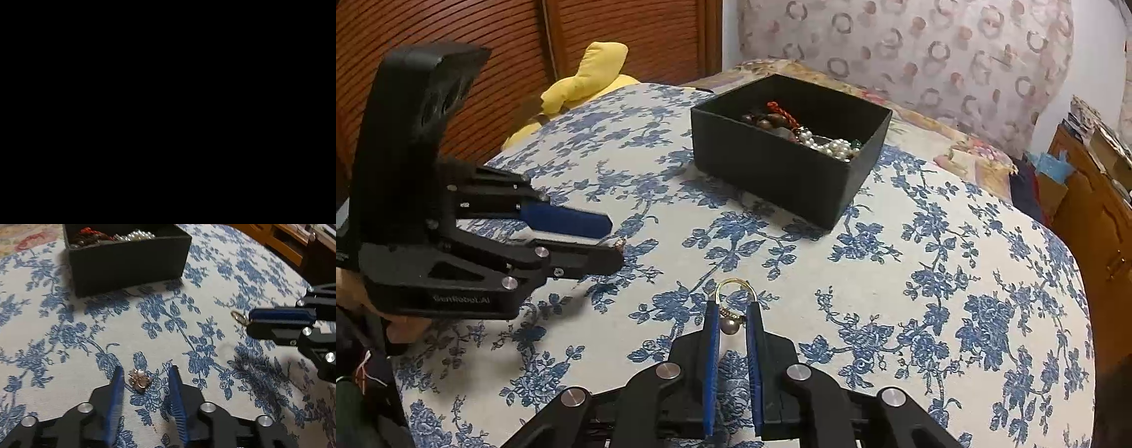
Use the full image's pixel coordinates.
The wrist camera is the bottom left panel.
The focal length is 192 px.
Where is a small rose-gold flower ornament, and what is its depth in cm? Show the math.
Position in the image: (138, 379)
Endpoints: (131, 387), (145, 372)
Size in the image = √((145 - 131)² + (387 - 372)²) = 21 px
Actual size ≈ 1.5 cm
Distance = focal length × actual size / size in the image = 192 × 1.5 / 21 = 13.7 cm
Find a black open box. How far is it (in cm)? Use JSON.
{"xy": [128, 258], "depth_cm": 17.7}
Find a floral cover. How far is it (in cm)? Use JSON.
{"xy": [16, 239], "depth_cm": 87.7}
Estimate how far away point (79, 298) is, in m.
0.189
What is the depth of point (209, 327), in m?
0.182
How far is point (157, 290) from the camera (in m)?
0.209
